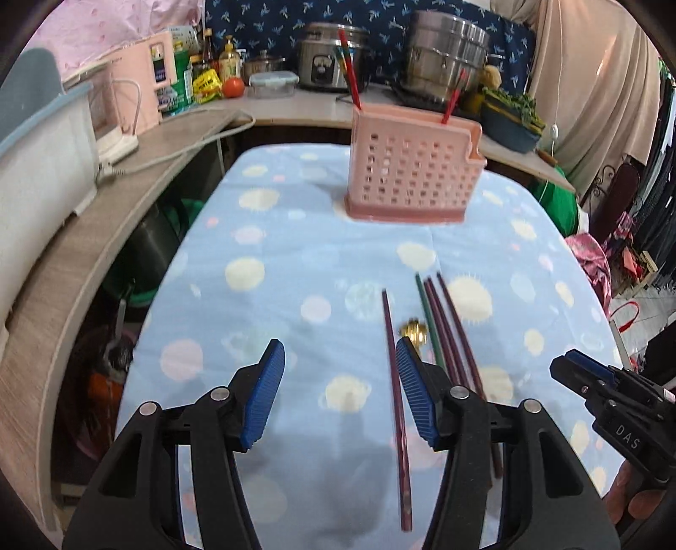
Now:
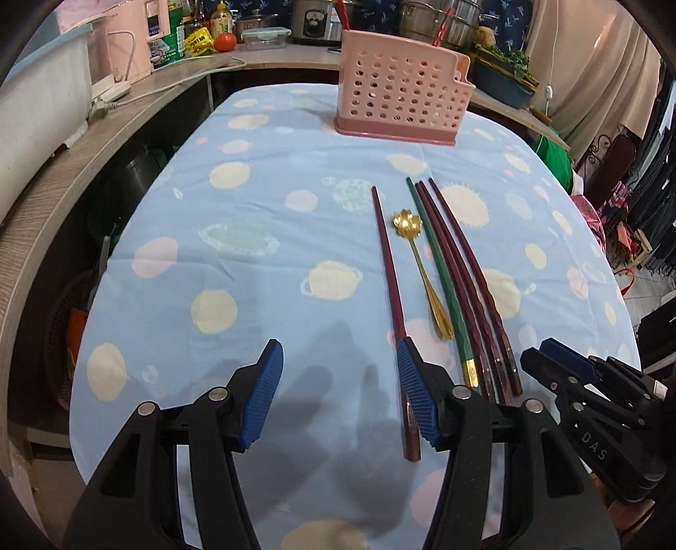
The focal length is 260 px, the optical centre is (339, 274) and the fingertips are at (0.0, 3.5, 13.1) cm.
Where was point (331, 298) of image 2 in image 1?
[344, 410]
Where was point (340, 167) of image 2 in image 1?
[351, 267]
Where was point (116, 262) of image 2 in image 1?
[143, 357]
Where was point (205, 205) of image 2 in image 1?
[223, 308]
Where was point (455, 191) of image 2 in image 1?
[461, 285]
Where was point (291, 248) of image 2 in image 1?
[309, 362]
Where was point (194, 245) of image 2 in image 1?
[218, 352]
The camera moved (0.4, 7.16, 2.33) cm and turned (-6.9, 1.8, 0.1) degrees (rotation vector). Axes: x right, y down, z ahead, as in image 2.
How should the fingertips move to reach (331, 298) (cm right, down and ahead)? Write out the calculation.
Match in image 1: (344, 410)
Lens distortion: too large to triangulate
Depth: about 18.3 cm
Right of the camera = (x - centre x) * depth / focal length = (331 - 339) * 18.3 / 260 = -0.6 cm
Down from the camera = (y - centre y) * depth / focal length = (298 - 274) * 18.3 / 260 = 1.7 cm
Offset = (right, down, depth) - fingertips = (-0.6, 1.7, 18.3) - (0.0, 3.5, 13.1) = (-0.6, -1.8, 5.2) cm
Would the fingertips close on that exact spot? no
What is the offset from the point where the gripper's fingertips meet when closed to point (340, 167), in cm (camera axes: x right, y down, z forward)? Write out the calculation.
Match in image 1: (351, 267)
Lens distortion: too large to triangulate
Depth: about 26.7 cm
Right of the camera: about 0.1 cm
Down from the camera: about -11.6 cm
Offset = (right, down, depth) - fingertips = (0.1, -11.6, 26.7) - (0.0, 3.5, 13.1) = (0.1, -15.1, 13.6) cm
Would the fingertips close on that exact spot? no
